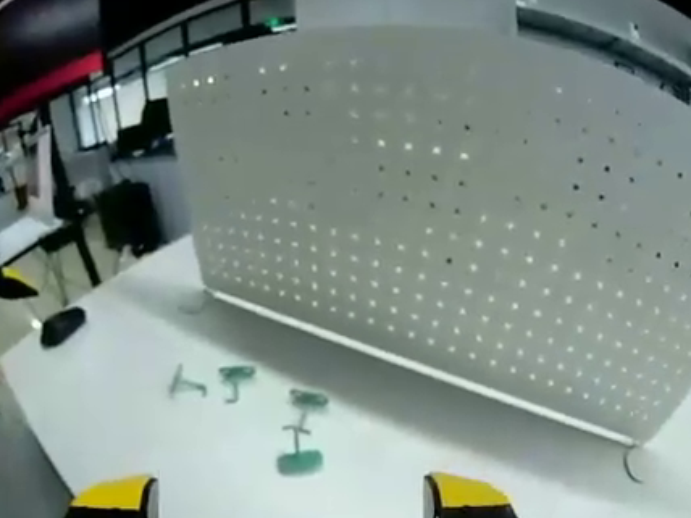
[request] Tell me if the surface at (x=78, y=325) is beyond 100 cm from the camera.
[reply] no
[request] Identify the one closer to the camera: the surface at (x=275, y=236) or the surface at (x=435, y=239).
[reply] The closer one is the surface at (x=435, y=239).
[request] How far apart, point to point, are the surface at (x=540, y=131) and the surface at (x=435, y=239)?
[reply] About 14.8 cm, straight-line.
[request] what depth is the surface at (x=506, y=317) at
[reply] The depth is 32.1 cm.
[request] Give me the range from the camera to the surface at (x=62, y=439).
[reply] About 25.3 cm from the camera.
[request] Need depth of the surface at (x=278, y=304) from the camera.
[reply] The depth is 46.6 cm.
